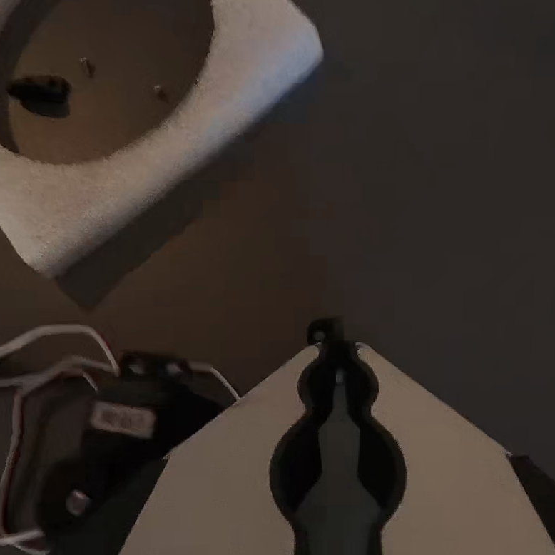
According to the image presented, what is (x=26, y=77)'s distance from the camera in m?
0.238

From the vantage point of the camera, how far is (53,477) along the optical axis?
0.416ft

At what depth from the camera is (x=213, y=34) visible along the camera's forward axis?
0.209 m

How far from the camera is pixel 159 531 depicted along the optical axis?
0.257 ft

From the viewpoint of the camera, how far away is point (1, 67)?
0.247 m

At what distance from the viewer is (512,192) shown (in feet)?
0.567

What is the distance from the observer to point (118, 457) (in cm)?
12.9
